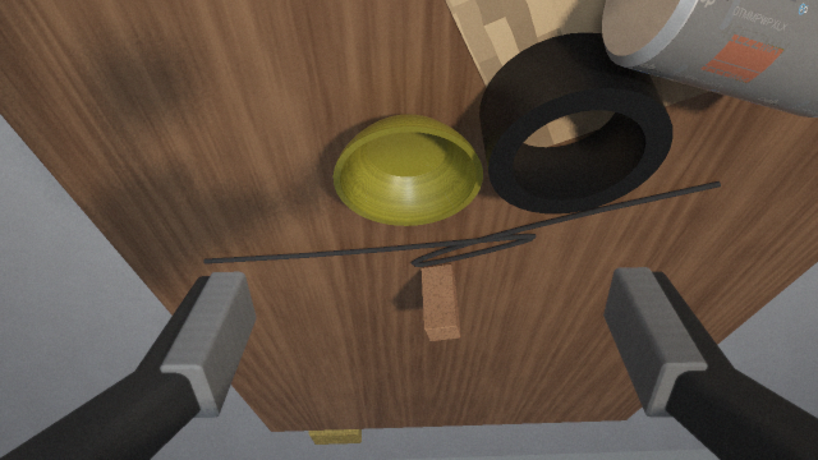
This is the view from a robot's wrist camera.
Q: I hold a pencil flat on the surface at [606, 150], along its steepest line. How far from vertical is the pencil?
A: 0 deg.
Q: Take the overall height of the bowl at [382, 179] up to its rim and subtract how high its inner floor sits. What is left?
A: 2.9 centimetres.
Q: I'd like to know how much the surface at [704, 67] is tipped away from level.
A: 18 deg.
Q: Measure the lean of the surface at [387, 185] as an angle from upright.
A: 37 deg.
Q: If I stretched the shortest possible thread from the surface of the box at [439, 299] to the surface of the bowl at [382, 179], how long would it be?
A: 11.4 centimetres.
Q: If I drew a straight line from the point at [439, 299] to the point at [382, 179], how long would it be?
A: 14.5 centimetres.
